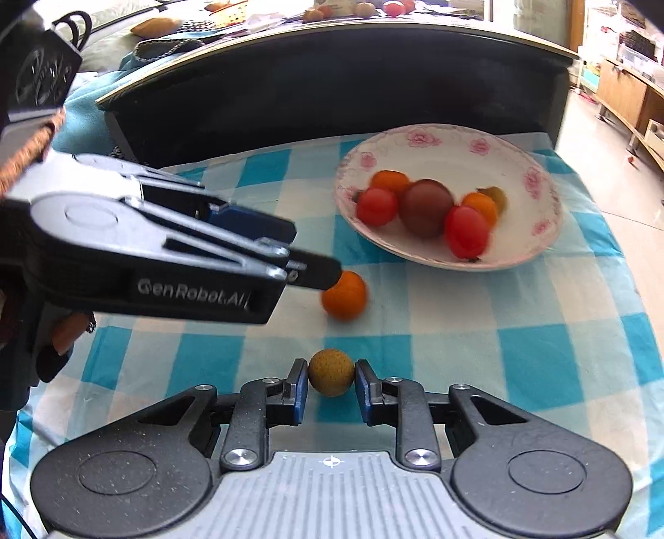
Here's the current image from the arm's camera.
Please report the distance between the lens and the small round tan-brown fruit seen at (330, 377). No need to be exact.
=> Approx. 13 cm.
